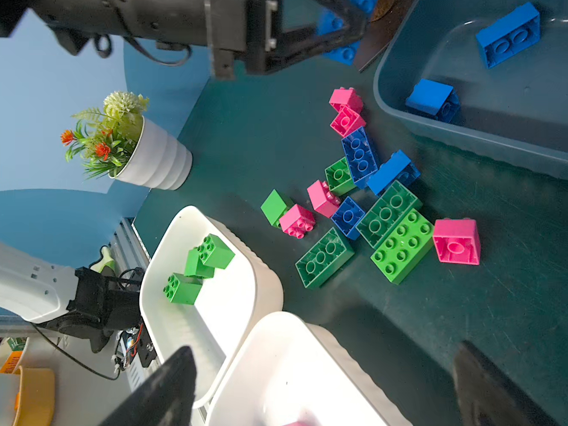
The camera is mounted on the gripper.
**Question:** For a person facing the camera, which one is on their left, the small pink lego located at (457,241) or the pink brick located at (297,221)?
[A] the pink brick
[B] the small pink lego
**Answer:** B

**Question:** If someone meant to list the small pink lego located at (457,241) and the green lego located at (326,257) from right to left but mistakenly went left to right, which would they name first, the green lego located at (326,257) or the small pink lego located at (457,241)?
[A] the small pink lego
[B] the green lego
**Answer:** B

